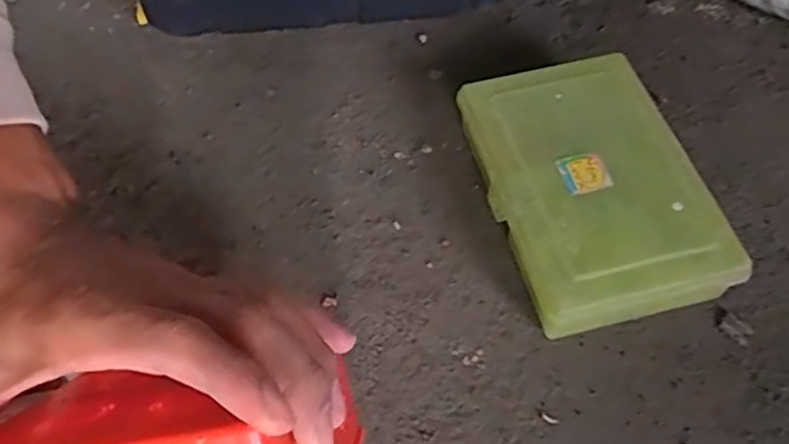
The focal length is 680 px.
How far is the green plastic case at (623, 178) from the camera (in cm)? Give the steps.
Opposite edges: (550, 67), (655, 314)
True size ≈ 15.9 cm
Apparent size = sqrt((655 - 550)^2 + (314 - 67)^2) = 268 px
Depth = focal length * true size / apparent size = 680 * 15.9 / 268 = 40.3 cm
